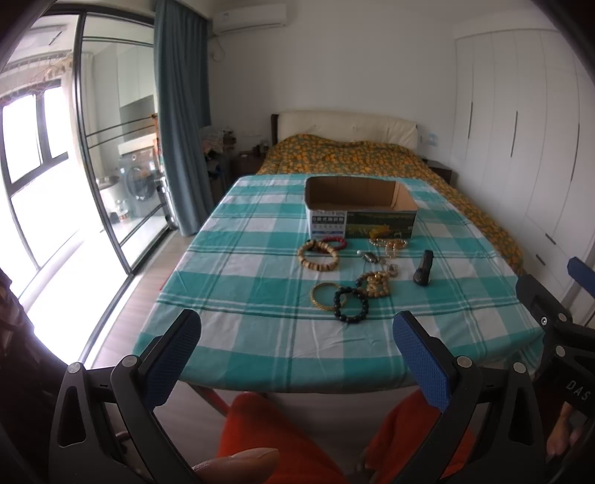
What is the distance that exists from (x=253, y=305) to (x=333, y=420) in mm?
780

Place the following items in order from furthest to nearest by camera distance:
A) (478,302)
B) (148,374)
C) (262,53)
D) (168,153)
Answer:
(262,53) > (168,153) > (478,302) > (148,374)

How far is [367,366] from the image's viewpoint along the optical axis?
11.50 inches

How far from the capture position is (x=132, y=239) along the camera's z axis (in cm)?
163.2

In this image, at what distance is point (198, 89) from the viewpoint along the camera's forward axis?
2.011 m

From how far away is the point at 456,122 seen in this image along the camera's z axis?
84.34 inches

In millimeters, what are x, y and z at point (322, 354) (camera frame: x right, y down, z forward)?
(41, 161, 314)

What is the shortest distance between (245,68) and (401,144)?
6.737ft

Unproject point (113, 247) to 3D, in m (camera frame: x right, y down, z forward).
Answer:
(-1.387, 0.004, 1.347)

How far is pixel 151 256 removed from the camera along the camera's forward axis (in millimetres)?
1786

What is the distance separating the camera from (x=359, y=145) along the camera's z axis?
7.419 ft

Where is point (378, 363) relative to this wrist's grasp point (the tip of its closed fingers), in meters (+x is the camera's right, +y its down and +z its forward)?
(0.123, 0.139, 0.163)

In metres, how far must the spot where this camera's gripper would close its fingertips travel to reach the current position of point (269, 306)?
0.280

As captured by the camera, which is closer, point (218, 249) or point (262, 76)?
point (218, 249)

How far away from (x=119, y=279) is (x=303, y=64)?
2.854 m

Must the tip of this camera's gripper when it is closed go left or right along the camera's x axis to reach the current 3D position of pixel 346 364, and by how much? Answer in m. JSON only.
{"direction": "right", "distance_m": 0.074}

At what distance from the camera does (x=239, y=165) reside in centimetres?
254.4

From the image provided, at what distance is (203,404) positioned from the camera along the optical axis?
809mm

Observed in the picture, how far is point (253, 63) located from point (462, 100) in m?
2.620

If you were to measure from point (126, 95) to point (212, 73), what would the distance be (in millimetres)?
1101

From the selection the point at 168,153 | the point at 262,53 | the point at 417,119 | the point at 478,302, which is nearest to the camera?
the point at 478,302

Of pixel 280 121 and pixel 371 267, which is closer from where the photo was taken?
pixel 371 267

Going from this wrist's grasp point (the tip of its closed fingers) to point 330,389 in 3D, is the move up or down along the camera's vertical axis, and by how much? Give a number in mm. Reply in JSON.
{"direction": "down", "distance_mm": 168}

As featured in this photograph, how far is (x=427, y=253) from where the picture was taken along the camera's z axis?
1.319 feet

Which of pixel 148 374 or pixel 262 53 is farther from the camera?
pixel 262 53

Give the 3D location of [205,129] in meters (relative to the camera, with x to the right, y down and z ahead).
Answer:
(-1.072, -1.394, 2.338)

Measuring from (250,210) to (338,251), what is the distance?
32.5 centimetres
